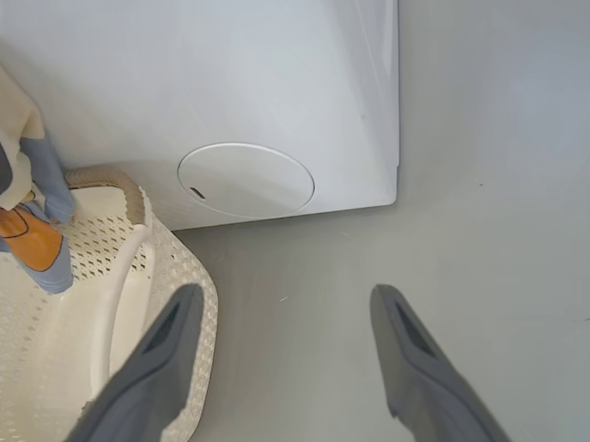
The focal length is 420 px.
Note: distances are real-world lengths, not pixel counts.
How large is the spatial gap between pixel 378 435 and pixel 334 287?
11.7 cm

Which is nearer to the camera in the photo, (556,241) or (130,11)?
(130,11)

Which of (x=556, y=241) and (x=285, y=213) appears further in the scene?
(x=285, y=213)

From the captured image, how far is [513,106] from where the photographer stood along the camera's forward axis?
0.371 metres

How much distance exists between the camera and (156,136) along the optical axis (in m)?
0.284

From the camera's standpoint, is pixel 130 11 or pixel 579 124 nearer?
pixel 130 11

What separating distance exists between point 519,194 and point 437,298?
0.347 feet

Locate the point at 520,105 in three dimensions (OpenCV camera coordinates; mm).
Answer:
(194, -100, 370)

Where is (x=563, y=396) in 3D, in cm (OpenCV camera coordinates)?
(17.1, 11.2, 26.8)

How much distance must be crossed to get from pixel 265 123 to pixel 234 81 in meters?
0.039

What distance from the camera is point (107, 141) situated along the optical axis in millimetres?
292

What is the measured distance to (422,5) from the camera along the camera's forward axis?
18.12 inches

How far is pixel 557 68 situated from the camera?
0.372 metres

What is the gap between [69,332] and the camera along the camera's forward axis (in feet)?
1.473

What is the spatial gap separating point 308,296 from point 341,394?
0.273 ft

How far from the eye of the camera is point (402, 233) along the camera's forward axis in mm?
357

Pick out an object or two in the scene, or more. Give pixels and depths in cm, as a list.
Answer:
- washing machine [195,49]: 21.7 cm
- round cover [246,179]: 32.6 cm

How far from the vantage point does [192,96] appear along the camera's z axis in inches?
9.73
